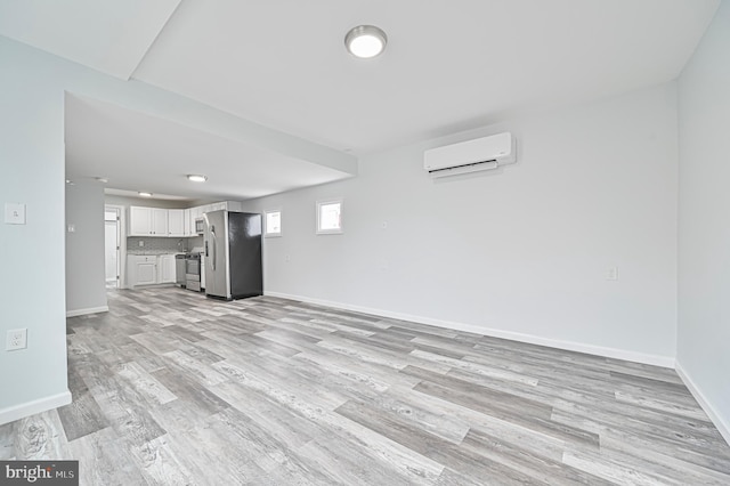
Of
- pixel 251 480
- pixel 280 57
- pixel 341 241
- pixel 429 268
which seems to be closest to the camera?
pixel 251 480

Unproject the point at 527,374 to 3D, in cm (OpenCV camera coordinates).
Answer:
(137, 111, 243)

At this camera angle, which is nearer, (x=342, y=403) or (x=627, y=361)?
(x=342, y=403)

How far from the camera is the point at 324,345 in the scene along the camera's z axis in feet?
10.4

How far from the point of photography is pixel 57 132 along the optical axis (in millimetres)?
1970

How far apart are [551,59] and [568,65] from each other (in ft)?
0.65

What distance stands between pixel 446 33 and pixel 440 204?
2141mm

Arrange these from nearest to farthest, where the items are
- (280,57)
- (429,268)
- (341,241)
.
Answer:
(280,57) < (429,268) < (341,241)

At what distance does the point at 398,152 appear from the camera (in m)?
4.22

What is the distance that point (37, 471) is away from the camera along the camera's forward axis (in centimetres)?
140

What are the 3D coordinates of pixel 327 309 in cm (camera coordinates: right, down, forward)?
(-63, 114, 490)

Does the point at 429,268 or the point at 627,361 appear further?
the point at 429,268

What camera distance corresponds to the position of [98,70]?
2.16 meters

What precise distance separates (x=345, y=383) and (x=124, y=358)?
2.21 m

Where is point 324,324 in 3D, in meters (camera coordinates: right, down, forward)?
(-0.56, 1.13, 3.97)

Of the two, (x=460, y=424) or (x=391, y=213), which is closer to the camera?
(x=460, y=424)

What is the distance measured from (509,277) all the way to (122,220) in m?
9.03

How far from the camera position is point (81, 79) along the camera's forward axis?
82.2 inches

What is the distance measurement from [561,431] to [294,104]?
3.29 metres

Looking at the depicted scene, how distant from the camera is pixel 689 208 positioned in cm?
221

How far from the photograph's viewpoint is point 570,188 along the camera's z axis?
294cm

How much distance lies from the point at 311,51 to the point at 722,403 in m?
3.42

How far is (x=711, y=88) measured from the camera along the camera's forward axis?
6.14 feet
